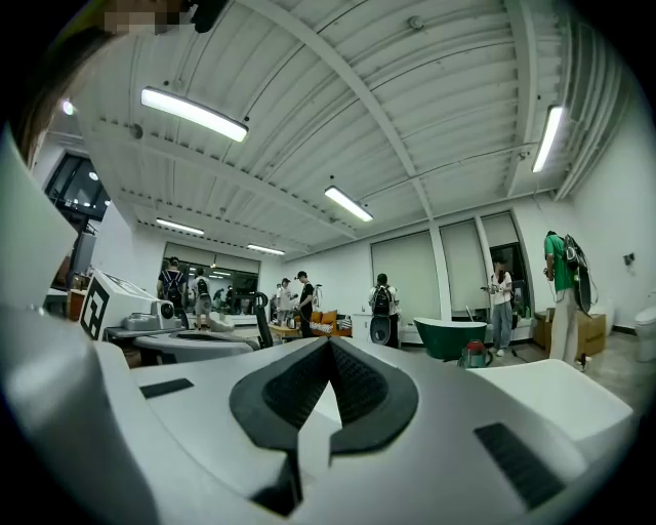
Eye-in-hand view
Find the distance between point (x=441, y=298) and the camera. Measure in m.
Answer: 2.80
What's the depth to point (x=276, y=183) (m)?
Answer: 2.43
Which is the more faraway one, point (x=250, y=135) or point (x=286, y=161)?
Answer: point (x=286, y=161)
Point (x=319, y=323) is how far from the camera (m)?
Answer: 4.21
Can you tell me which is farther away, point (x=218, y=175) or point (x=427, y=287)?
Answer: point (x=427, y=287)
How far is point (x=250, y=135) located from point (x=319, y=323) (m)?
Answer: 4.37
